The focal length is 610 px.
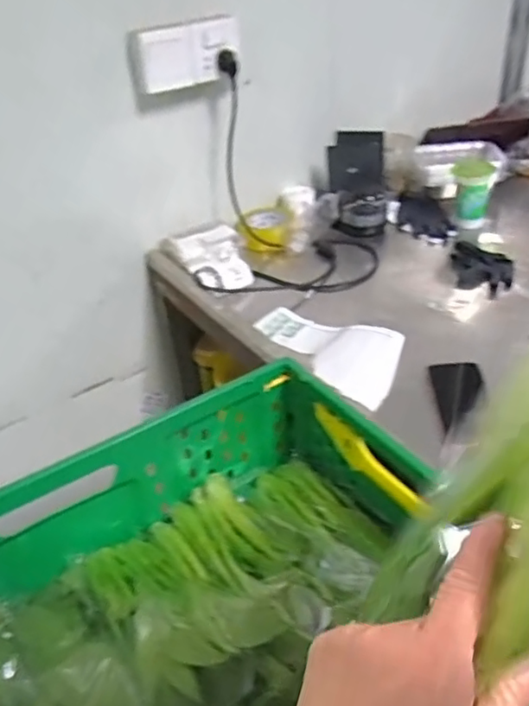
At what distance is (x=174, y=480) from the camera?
0.696 metres

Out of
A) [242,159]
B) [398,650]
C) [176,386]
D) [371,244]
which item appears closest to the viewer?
[398,650]

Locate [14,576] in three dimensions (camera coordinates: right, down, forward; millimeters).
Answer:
(-259, 232, 624)

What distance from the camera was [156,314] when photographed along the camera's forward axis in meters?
1.219

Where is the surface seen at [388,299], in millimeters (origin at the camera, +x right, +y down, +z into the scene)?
(203, -88, 993)

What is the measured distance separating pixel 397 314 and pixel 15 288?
69.0 cm

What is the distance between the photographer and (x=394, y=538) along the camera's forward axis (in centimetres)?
62.1

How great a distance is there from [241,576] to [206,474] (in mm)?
177

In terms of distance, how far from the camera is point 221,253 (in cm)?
110.6

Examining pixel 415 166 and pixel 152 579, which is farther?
pixel 415 166

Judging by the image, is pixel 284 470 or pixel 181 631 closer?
pixel 181 631

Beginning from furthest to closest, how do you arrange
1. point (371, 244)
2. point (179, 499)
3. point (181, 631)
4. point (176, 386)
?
point (176, 386)
point (371, 244)
point (179, 499)
point (181, 631)

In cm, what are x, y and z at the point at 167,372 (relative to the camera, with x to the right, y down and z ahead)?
(-20.7, 4.2, 128.4)

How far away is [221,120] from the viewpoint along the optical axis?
1052 millimetres

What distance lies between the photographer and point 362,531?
2.060ft

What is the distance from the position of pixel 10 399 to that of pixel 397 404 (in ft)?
2.471

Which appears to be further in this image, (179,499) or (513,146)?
(513,146)

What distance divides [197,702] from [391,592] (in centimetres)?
23.4

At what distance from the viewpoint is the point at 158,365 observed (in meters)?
1.267

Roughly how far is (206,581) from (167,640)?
0.080 metres

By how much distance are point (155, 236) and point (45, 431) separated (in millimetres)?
437

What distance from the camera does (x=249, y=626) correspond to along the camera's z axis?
51.5 centimetres

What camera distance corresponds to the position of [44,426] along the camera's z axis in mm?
1184
